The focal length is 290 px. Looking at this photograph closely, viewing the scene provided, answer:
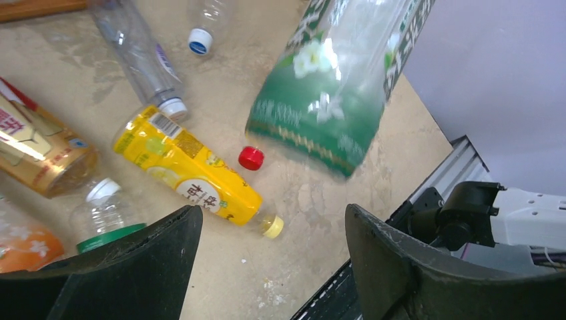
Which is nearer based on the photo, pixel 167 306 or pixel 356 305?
pixel 167 306

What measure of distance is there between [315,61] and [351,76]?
1.8cm

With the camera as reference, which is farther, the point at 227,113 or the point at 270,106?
the point at 227,113

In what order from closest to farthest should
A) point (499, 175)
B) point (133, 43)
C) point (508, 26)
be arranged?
point (133, 43)
point (508, 26)
point (499, 175)

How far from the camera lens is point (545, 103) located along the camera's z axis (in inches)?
21.05

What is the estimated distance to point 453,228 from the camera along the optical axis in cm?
39.3

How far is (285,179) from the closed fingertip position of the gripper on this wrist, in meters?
0.285

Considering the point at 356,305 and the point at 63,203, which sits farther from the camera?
the point at 356,305

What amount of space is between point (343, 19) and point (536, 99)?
61.3 cm

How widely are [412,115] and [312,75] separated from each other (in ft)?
1.829

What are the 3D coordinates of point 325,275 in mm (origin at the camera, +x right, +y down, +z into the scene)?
(55, 162, 413)

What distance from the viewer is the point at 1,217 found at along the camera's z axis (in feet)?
0.792

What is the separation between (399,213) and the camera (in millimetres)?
507

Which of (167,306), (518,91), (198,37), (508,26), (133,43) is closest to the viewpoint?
(167,306)

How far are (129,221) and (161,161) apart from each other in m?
0.067

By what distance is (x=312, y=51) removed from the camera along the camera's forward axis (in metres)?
0.130

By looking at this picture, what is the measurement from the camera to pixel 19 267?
9.08 inches

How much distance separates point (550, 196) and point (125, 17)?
57.2cm

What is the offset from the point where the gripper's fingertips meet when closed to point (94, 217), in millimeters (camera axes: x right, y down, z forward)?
(-172, 27, 117)

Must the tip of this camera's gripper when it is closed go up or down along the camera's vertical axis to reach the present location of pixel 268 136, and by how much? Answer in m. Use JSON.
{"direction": "up", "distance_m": 0.036}

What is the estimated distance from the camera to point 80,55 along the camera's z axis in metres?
0.359

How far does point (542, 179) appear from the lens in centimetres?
59.3

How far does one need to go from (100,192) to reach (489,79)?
27.61 inches

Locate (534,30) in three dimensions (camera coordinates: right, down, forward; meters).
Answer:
(0.436, -0.233, 0.501)

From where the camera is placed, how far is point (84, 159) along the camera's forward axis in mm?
279

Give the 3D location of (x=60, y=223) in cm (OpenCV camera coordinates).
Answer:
(-23.9, 6.4, 29.9)

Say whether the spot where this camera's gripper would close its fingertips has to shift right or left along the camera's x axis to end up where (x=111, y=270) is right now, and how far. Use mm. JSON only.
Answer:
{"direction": "left", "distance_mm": 36}
